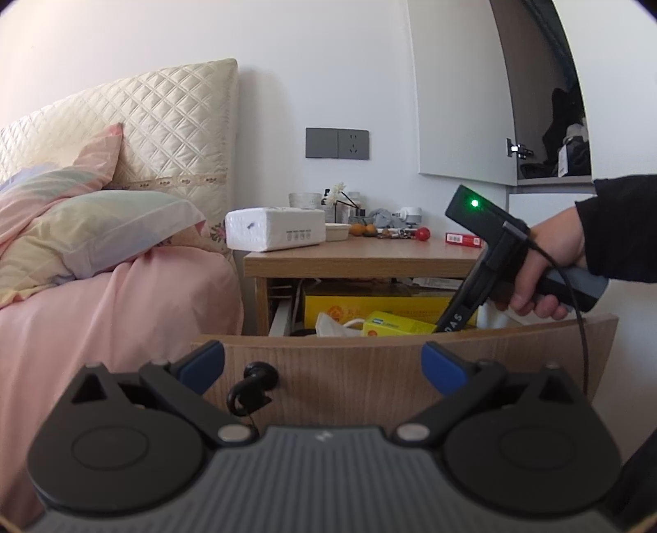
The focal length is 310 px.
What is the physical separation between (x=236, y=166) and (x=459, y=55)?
75.2 centimetres

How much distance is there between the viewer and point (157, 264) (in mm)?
377

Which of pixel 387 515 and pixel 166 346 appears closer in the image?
pixel 387 515

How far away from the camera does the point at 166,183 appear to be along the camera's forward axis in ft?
1.94

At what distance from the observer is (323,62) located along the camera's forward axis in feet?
2.29

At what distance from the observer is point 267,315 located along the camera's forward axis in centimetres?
38.4

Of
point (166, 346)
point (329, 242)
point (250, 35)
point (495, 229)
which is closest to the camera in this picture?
point (495, 229)

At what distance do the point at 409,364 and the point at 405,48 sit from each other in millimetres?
905

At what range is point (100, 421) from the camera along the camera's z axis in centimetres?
5.1

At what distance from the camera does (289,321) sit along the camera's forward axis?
14.87 inches

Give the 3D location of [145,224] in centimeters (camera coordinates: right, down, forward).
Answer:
(-26.2, -6.9, 37.7)

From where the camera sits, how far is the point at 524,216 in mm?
741

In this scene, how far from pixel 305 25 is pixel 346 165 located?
46.2 centimetres

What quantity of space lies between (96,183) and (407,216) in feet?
2.38

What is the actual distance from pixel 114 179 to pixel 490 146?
3.358 ft

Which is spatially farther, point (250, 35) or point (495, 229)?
point (250, 35)

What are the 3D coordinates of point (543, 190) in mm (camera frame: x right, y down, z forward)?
(614, -233, 678)

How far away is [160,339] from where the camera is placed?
0.27 m

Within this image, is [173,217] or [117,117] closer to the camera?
[173,217]

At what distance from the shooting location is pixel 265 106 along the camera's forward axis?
0.71 meters

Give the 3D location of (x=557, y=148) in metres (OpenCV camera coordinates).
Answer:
(0.743, -0.400, 0.710)

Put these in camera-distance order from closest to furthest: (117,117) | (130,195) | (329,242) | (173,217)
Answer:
1. (130,195)
2. (173,217)
3. (329,242)
4. (117,117)

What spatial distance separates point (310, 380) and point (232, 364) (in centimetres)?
5.1
